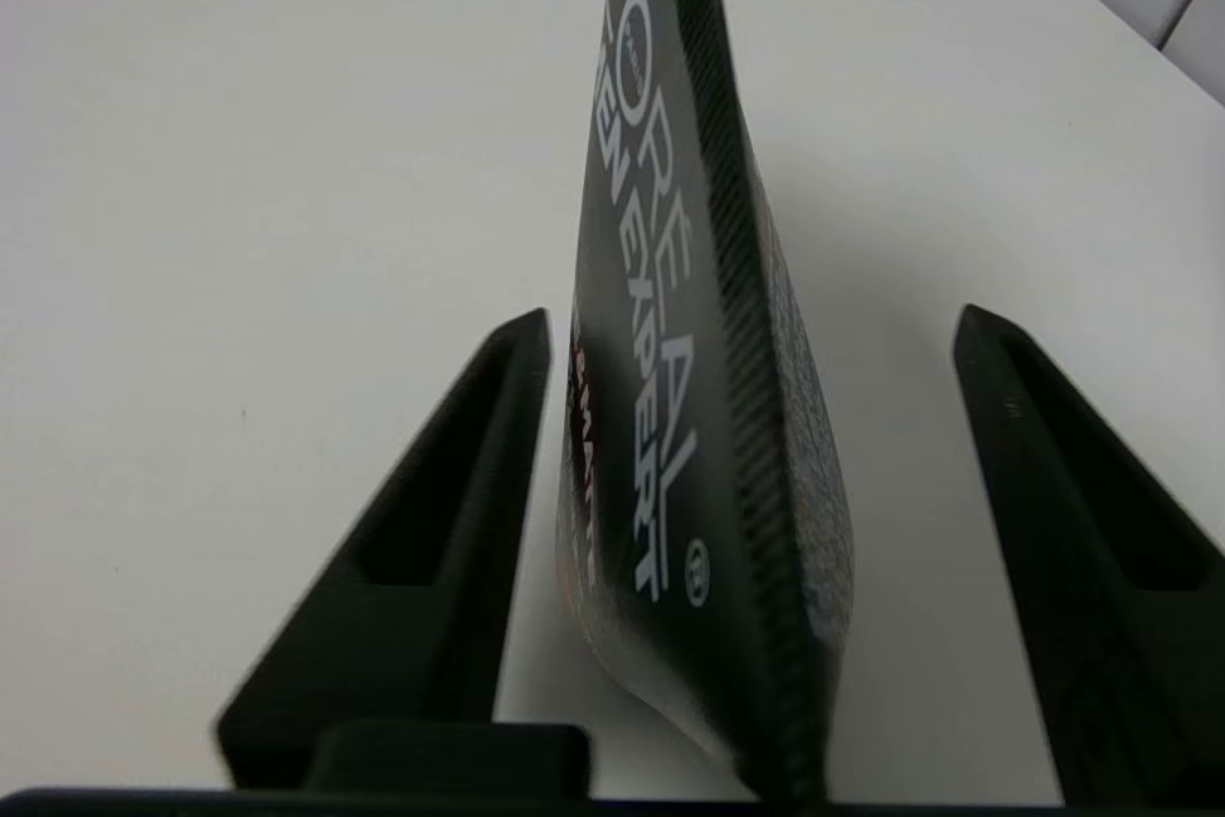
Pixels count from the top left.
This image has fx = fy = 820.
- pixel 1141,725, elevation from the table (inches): 3.3
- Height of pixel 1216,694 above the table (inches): 3.5
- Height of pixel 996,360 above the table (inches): 2.6
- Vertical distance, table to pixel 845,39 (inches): 0.0
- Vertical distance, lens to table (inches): 6.5
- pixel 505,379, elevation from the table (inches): 2.7
